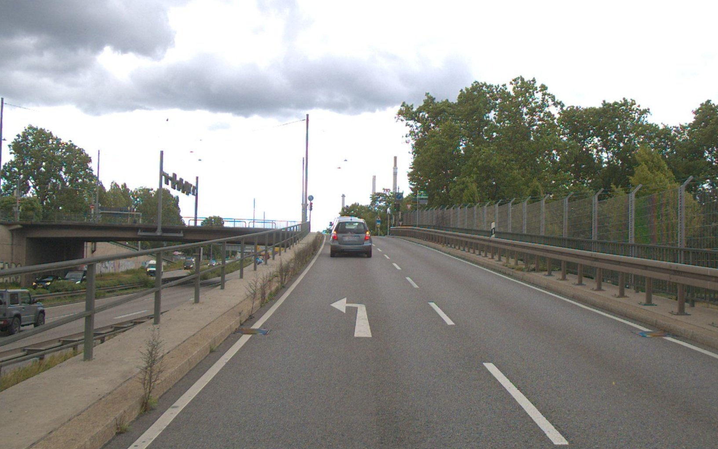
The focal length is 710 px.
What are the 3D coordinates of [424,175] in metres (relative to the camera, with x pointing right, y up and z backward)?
(5.67, 4.04, -61.01)

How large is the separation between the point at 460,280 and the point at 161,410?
14491 millimetres

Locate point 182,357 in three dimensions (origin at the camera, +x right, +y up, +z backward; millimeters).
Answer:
(-1910, -1371, -7753)

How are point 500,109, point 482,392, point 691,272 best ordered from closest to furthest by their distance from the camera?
point 482,392 → point 691,272 → point 500,109

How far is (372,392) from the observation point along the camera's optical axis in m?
6.72

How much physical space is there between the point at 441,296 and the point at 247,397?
939 cm

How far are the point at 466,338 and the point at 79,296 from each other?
4744cm

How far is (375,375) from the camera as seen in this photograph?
7.49m

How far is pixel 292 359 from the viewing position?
8.42 meters

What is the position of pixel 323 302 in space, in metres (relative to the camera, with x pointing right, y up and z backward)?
(-0.69, -1.48, -14.20)

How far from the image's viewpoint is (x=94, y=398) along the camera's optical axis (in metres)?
5.96

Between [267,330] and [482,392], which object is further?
[267,330]

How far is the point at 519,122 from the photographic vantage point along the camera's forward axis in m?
61.6

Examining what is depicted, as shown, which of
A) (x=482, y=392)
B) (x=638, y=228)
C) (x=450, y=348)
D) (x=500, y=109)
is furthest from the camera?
(x=500, y=109)

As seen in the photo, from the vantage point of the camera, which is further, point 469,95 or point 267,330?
point 469,95

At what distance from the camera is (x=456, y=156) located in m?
60.5

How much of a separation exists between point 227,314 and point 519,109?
202ft

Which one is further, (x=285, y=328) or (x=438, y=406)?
(x=285, y=328)

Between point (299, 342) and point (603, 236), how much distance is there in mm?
11131

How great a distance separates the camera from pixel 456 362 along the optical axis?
827 cm

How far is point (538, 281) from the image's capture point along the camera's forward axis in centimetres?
1856

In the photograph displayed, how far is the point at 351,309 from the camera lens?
1307cm

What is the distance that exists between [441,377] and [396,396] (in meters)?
0.98
